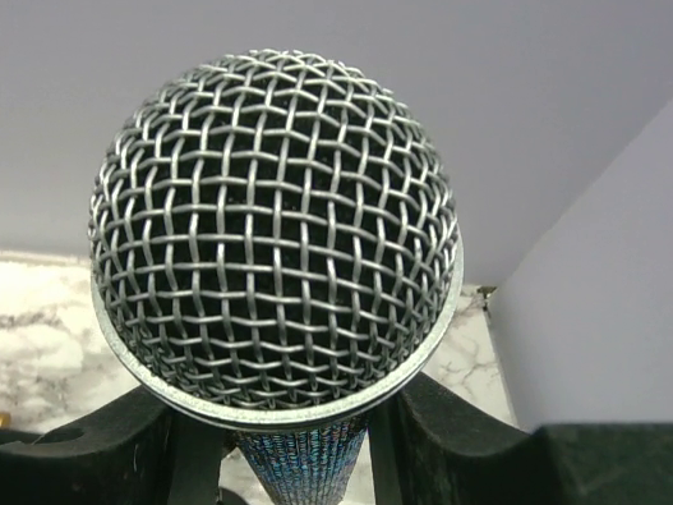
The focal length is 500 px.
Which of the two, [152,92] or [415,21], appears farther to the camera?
[152,92]

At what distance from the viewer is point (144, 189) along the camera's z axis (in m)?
0.069

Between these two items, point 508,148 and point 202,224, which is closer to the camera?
point 202,224

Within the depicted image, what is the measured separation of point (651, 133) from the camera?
1.621 feet

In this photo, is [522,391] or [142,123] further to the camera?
[522,391]

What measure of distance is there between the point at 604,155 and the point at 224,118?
0.551 meters

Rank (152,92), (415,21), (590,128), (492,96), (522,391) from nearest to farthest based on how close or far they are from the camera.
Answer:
(415,21) < (152,92) < (492,96) < (590,128) < (522,391)

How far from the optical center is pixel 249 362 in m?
0.068

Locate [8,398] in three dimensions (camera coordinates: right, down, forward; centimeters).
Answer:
(-32.5, 14.4, 47.4)

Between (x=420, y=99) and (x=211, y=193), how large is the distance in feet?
1.367

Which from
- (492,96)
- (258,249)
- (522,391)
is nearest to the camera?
(258,249)

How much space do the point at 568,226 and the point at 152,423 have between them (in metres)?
0.605

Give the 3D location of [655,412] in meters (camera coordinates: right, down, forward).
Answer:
(0.295, 0.148, 0.463)

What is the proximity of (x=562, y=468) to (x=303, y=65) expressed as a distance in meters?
0.064

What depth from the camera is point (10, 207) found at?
0.515m

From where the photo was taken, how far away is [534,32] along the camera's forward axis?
0.410 m

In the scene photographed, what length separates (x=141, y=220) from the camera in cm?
6.8

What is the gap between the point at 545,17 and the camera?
0.401 metres

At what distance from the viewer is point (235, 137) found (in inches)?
2.70

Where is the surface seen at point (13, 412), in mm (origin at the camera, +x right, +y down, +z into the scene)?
(-316, 156, 468)

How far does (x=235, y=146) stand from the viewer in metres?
0.068

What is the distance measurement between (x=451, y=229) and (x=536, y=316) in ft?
2.004
